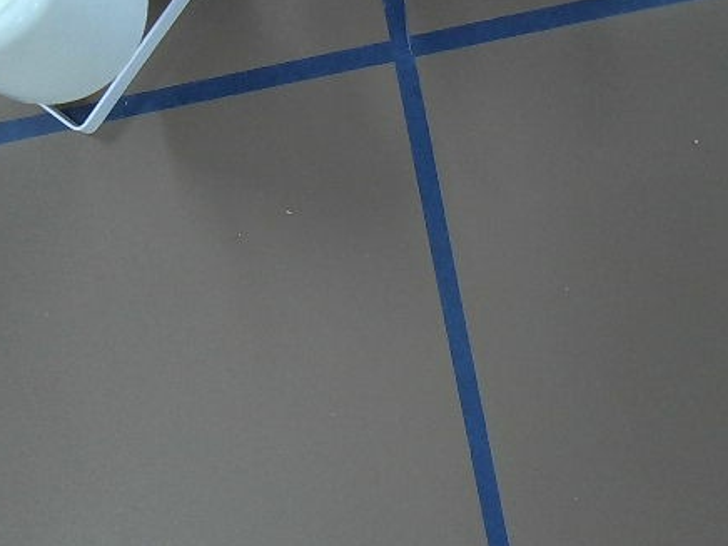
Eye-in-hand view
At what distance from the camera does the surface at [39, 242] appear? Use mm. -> 375 millimetres
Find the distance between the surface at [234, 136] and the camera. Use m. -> 0.370 metres
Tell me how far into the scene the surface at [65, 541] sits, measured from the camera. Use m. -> 0.383 metres
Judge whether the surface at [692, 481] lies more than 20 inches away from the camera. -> No
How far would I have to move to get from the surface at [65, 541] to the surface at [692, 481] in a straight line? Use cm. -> 31.0 centimetres
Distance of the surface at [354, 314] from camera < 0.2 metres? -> No
